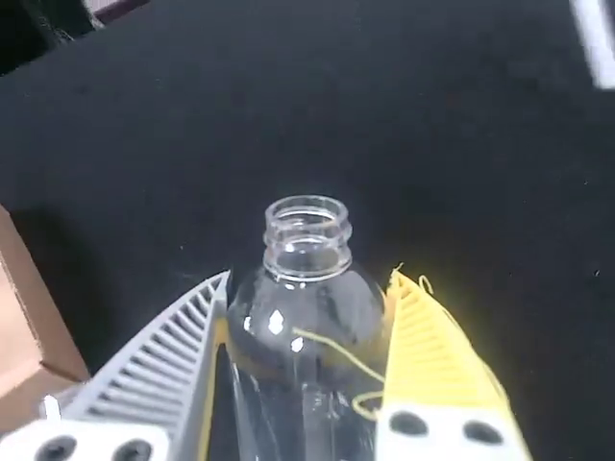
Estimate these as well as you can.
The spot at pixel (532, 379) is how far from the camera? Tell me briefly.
About 21.7 cm from the camera.
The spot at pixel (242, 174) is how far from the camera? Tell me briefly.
About 31.9 cm from the camera.
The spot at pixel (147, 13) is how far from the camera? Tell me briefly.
About 45.8 cm from the camera.
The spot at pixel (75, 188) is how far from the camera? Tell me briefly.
About 33.1 cm from the camera.
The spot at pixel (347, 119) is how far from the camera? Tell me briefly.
About 34.1 cm from the camera.
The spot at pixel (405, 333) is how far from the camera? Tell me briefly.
About 10.3 cm from the camera.
